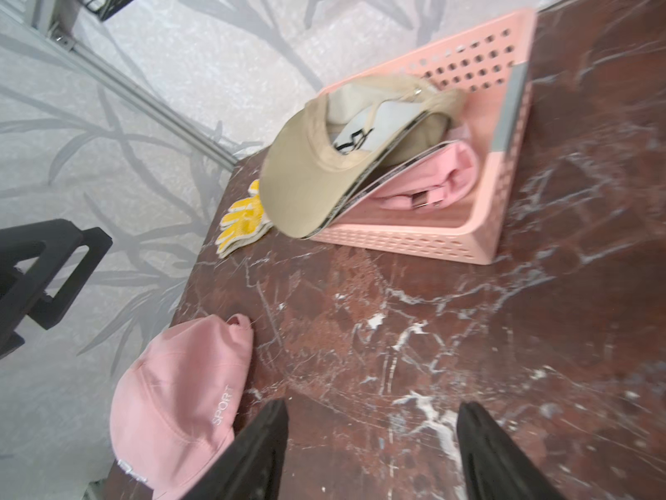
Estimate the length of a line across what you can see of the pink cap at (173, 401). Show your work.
Physical span ≈ 14.3 cm
Endpoints: (116, 389), (234, 415)
Apparent span = √((234 - 116)² + (415 - 389)²) = 121 px
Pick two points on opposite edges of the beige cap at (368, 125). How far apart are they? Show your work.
Physical span ≈ 23.2 cm
Endpoints: (263, 204), (428, 81)
Apparent span = √((428 - 263)² + (204 - 81)²) = 206 px
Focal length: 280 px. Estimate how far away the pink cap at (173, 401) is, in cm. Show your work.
Distance from the camera = focal length × physical span / apparent span = 280 × 14.3 / 121 = 33.1 cm
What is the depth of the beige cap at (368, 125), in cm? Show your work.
Distance from the camera = focal length × physical span / apparent span = 280 × 23.2 / 206 = 31.5 cm
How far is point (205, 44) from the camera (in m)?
0.512
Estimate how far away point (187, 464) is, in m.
0.333
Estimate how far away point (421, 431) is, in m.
0.243
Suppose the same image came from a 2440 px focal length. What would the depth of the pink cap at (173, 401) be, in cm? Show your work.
Distance from the camera = focal length × physical span / apparent span = 2440 × 14.3 / 121 = 288.4 cm
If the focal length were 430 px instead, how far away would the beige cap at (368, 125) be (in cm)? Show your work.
Distance from the camera = focal length × physical span / apparent span = 430 × 23.2 / 206 = 48.4 cm
